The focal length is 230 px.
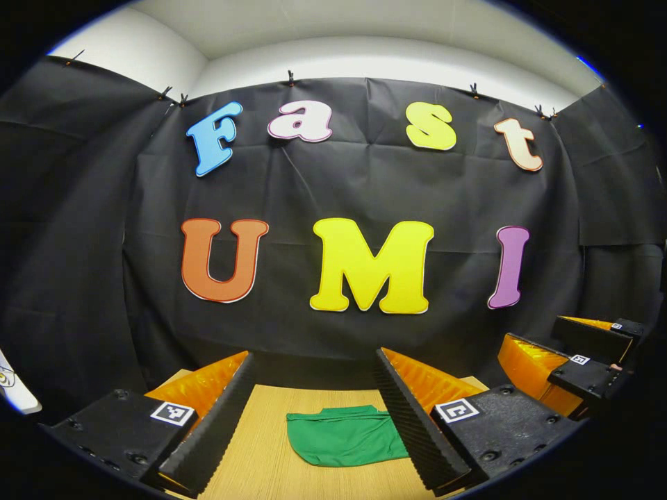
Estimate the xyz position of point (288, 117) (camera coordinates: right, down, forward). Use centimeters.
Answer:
(-14.3, -50.8, 60.7)

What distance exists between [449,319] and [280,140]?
798 mm

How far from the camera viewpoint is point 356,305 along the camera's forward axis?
56.0 centimetres

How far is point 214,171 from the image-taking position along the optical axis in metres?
0.596

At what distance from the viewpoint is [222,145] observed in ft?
1.974

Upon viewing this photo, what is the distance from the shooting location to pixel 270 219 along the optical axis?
587 mm

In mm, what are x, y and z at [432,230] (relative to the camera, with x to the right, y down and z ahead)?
(276, -63, 569)

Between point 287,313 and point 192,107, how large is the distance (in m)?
0.983

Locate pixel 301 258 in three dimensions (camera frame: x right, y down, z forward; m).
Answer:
(-0.085, 0.026, 0.575)

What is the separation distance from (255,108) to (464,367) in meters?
1.249

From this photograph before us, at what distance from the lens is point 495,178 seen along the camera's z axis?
1.796 feet

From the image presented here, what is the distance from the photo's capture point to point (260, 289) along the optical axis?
563mm

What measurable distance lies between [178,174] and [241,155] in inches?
9.58

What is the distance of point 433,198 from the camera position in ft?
1.910

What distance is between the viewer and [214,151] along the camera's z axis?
0.598 meters

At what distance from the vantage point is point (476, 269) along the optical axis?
0.554 metres

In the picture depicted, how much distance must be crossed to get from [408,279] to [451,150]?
50.8 cm

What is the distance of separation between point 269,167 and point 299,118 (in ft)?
0.756
